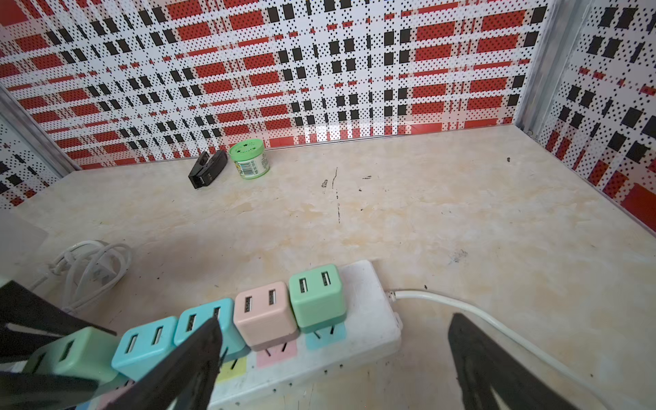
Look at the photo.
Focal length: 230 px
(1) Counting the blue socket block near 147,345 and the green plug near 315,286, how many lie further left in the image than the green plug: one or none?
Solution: One.
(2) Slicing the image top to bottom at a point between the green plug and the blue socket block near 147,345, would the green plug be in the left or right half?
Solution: Right.
